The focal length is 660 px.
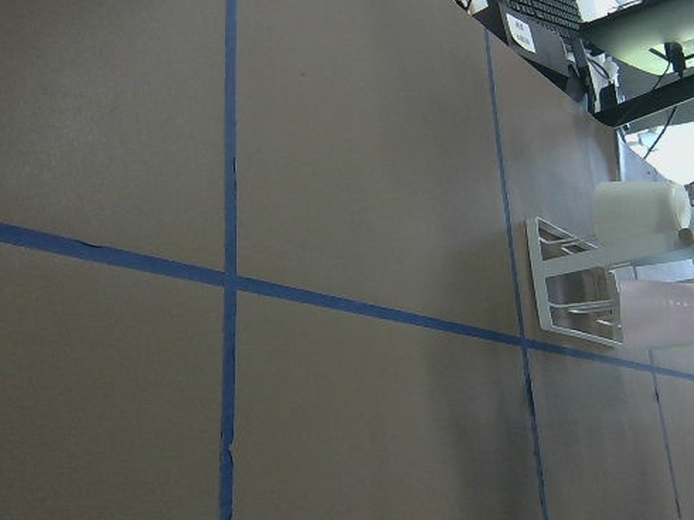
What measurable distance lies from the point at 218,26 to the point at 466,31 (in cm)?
40.3

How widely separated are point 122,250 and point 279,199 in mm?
136

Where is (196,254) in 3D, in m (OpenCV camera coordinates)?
(-0.094, -0.004, 0.409)

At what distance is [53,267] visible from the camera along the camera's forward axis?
0.338m

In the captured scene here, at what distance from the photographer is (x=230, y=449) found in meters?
0.395

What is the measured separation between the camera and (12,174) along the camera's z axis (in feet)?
1.090

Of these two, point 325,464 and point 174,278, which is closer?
point 174,278

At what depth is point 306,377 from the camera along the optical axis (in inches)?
17.96

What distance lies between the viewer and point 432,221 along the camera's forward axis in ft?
2.051

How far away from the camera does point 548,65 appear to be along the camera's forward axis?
107.5 centimetres

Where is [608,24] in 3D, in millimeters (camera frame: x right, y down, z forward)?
(407, -367, 1025)

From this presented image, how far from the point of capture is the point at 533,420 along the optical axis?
684 mm

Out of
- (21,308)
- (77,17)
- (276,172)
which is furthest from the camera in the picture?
(276,172)

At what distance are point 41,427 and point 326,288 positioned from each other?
8.95 inches

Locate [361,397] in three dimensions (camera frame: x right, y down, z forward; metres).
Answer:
(0.011, 0.102, 0.495)

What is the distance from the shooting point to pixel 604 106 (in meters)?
1.447

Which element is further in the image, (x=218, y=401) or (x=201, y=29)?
(x=201, y=29)

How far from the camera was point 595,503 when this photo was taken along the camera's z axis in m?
0.745

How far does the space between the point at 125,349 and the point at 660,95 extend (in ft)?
3.685

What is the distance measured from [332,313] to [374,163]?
0.510 feet

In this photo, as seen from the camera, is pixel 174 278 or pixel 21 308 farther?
pixel 174 278

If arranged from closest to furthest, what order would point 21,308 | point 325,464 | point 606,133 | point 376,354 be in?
point 21,308
point 325,464
point 376,354
point 606,133

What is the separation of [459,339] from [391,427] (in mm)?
135
